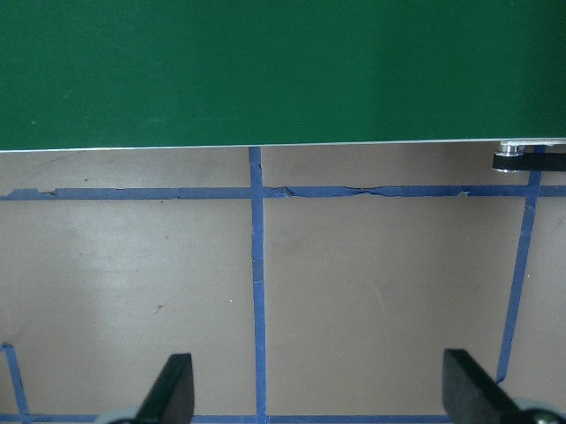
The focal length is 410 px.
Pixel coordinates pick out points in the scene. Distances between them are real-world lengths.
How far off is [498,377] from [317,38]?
1.200 ft

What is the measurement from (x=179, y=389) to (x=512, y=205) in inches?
13.02

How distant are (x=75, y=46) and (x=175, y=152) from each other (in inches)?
4.39

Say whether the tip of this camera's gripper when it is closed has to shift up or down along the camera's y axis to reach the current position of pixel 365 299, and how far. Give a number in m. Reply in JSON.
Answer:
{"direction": "down", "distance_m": 0.024}

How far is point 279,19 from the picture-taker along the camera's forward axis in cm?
25.3

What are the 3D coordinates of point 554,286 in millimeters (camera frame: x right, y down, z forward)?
(249, 69, 378)

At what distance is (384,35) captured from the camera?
254mm

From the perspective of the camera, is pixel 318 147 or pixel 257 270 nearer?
pixel 318 147

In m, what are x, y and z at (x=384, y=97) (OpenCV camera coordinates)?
(0.064, -0.073, 0.263)

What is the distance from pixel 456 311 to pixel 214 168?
10.22 inches

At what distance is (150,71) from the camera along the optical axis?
261 mm

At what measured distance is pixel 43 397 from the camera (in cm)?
41.8

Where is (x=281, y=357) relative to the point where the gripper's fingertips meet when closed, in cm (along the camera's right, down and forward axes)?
(-1.5, 8.4, 24.1)

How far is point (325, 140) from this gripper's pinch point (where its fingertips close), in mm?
152

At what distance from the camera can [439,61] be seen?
0.258m

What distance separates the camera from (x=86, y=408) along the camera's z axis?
421 mm

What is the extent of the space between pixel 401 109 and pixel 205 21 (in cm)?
13.5

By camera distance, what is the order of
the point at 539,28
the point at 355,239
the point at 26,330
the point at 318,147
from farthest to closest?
the point at 26,330 → the point at 355,239 → the point at 318,147 → the point at 539,28

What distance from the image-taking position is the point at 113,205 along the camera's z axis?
14.17 inches

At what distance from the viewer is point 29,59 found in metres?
0.260

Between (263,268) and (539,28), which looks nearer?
(539,28)

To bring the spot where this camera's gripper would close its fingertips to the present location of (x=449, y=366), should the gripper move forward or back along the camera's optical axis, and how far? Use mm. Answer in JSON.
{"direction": "back", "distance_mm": 22}

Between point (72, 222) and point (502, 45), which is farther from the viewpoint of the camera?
point (72, 222)

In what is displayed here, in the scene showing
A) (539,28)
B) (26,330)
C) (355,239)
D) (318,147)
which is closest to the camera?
(539,28)

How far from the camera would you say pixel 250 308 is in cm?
38.7

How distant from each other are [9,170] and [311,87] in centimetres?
27.3

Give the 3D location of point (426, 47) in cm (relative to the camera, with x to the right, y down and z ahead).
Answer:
(8.8, -10.3, 25.6)
